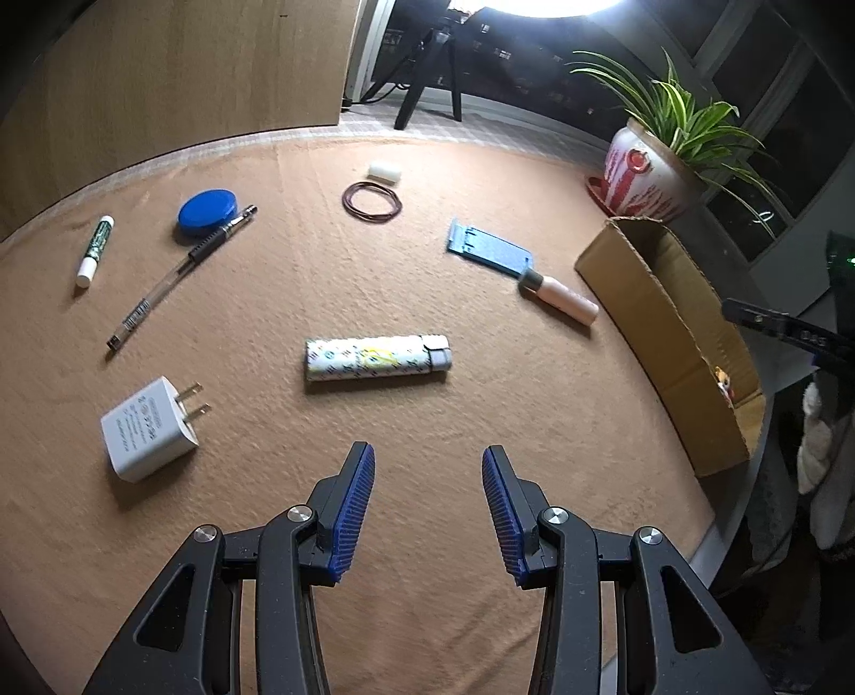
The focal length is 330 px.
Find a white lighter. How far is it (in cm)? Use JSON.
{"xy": [340, 358], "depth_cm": 16.7}
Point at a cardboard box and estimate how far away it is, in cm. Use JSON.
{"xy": [663, 305], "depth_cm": 21.8}
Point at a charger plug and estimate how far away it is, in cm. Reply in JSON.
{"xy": [158, 435], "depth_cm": 10.9}
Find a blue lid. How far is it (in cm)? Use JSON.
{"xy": [206, 210], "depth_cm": 18.5}
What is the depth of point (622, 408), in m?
0.228
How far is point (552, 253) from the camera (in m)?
0.292
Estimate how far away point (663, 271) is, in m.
0.333
